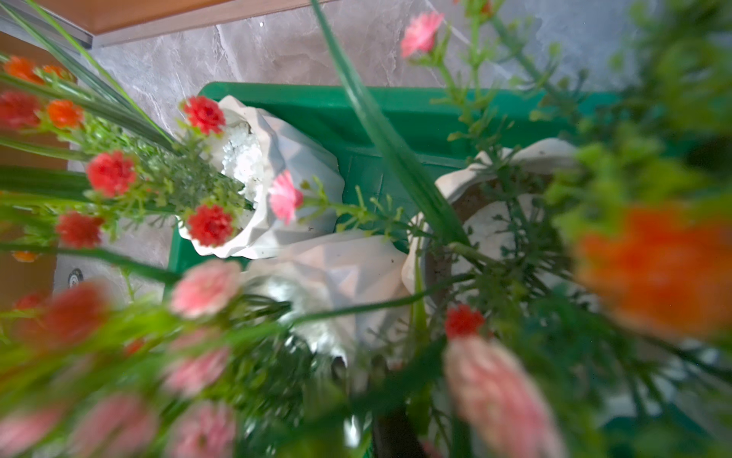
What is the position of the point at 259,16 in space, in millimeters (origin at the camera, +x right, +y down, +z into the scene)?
(-97, -190, 252)

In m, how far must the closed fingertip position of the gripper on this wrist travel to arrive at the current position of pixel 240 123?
0.145

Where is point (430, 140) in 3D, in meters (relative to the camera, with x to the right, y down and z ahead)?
(0.044, -0.048, 0.156)

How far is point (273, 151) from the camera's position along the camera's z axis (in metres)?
0.139

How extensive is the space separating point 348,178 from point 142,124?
0.125 meters

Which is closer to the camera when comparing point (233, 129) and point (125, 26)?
point (233, 129)

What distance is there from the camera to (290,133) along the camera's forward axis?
15.5 centimetres

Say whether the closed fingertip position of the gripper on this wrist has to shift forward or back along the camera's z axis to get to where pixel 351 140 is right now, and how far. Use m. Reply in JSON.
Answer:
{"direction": "forward", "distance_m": 0.098}

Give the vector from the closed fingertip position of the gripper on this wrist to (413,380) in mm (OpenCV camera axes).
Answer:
(11, -20, -41)

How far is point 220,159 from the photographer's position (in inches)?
6.49

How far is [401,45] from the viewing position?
190 millimetres

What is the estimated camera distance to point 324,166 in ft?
0.578

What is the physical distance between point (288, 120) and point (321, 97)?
45 millimetres

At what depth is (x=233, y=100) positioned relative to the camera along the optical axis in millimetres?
144

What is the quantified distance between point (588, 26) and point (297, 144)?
0.180 meters

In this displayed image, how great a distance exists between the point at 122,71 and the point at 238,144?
34.4cm

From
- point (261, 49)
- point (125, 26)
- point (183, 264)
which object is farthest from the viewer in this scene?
point (125, 26)

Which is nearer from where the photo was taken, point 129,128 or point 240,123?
point 129,128

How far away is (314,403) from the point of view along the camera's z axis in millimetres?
71

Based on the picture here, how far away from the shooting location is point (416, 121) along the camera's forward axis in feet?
0.450

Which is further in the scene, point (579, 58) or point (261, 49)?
point (261, 49)

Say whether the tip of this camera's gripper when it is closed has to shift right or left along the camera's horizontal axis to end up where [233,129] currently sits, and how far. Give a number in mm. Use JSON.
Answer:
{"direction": "left", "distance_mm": 79}

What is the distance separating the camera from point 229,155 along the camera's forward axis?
0.164 m

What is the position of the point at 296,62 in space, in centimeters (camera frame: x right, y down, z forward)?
(-5.6, -13.6, 23.1)

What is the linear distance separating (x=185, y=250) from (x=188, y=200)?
0.083 m

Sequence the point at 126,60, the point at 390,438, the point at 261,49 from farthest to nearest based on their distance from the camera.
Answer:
the point at 126,60, the point at 261,49, the point at 390,438

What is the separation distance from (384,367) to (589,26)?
0.204 m
